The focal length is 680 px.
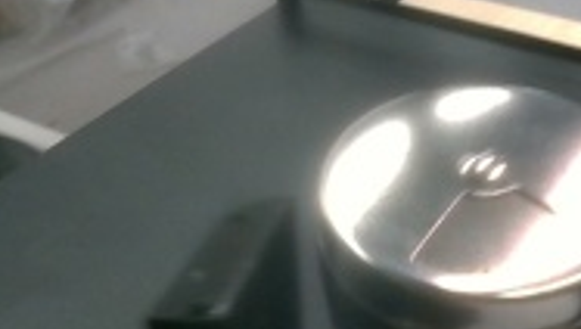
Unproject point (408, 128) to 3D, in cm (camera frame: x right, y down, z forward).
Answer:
(1.3, -0.4, 7.5)

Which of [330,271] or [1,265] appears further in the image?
[1,265]

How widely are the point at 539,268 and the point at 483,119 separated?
23 mm

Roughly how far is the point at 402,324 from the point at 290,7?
250 mm

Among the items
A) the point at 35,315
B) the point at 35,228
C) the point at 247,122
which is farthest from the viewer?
the point at 247,122

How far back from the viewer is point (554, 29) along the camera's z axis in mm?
586

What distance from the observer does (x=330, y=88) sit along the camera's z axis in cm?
24.5

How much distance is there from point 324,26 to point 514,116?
214mm

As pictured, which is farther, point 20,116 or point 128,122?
point 20,116

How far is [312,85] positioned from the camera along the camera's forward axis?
24.9 centimetres

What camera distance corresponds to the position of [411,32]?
0.893 ft

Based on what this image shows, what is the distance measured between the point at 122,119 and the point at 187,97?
0.023 meters

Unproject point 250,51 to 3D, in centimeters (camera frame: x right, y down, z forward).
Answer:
(-1.4, -4.3, 27.1)

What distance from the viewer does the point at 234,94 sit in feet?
0.815

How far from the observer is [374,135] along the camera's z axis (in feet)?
0.247

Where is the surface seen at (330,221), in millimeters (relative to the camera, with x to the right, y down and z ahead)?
(4, 6, 66)

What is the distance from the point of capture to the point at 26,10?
46.15 inches

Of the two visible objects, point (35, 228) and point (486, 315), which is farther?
point (35, 228)

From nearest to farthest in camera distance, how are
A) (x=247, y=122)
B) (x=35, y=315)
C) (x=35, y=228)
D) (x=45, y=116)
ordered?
(x=35, y=315) < (x=35, y=228) < (x=247, y=122) < (x=45, y=116)

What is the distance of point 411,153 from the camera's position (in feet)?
0.237

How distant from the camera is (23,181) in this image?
0.221m

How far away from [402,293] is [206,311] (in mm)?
22

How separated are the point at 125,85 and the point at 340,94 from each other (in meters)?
1.629
